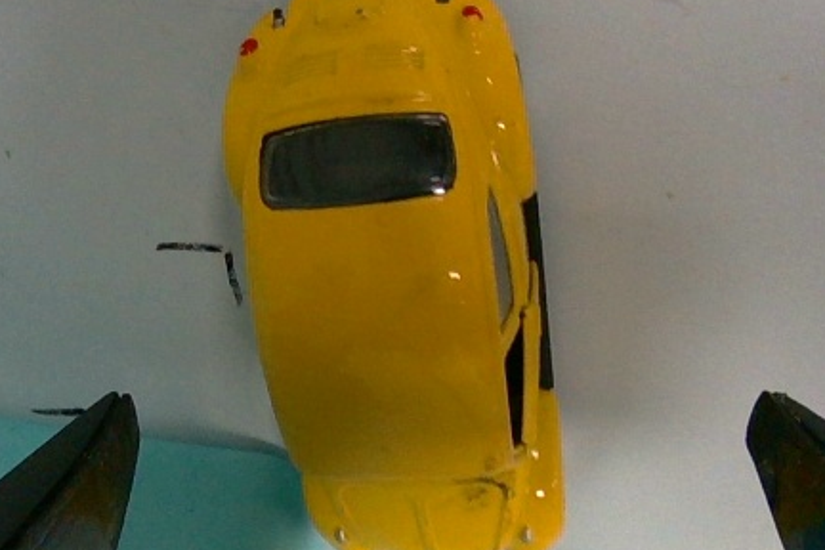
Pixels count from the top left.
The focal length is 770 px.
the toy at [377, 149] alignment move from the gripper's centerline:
Left: 0.3 inches, up: 1.3 inches
